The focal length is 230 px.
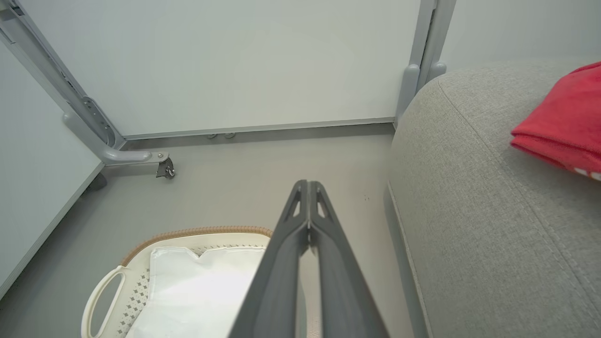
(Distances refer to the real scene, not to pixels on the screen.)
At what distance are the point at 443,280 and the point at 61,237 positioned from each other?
95.7cm

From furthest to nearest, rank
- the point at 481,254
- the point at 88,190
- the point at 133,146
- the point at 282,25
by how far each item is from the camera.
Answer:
the point at 133,146 → the point at 88,190 → the point at 282,25 → the point at 481,254

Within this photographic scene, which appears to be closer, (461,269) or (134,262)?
(461,269)

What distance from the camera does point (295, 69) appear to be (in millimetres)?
625

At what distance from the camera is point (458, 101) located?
0.982ft

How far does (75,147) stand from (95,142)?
53 mm

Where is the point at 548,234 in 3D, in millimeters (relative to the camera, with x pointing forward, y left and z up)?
(171, -193, -40)

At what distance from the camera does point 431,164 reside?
0.999 ft

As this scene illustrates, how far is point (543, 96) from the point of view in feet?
0.803

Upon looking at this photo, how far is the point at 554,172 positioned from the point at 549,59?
0.250 m

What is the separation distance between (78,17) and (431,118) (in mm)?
848

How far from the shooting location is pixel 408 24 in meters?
0.530

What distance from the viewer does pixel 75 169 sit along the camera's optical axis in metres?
0.643

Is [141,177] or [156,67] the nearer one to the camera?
[156,67]

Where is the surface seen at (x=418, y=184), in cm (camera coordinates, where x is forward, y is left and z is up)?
(33.5, -17.1, 0.1)

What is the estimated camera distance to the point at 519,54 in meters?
0.555

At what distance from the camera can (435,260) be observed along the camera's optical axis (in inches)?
11.24

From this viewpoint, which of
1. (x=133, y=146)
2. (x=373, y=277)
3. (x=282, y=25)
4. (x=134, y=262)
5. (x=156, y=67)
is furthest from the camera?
(x=133, y=146)

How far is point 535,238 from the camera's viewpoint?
17.6 centimetres

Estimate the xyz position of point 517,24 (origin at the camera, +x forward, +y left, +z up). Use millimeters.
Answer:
(508, -506, 375)

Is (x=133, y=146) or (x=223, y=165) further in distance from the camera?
(x=133, y=146)

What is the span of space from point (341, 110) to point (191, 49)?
17.46 inches

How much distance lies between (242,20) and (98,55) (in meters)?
0.433
